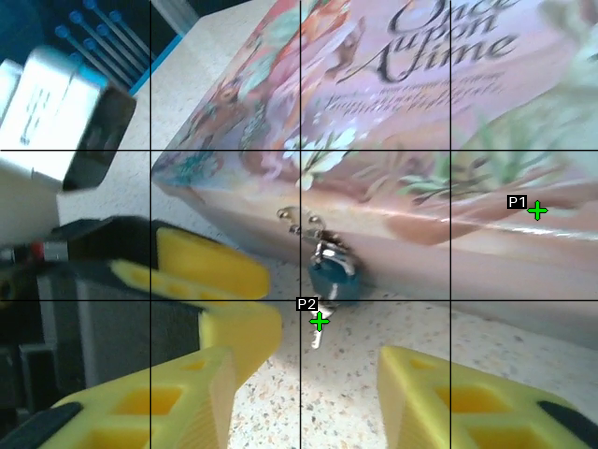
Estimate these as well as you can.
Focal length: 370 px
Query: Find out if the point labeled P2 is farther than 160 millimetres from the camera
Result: yes
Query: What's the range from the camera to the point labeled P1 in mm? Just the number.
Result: 90
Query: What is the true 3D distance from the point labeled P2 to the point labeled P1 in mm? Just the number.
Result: 137
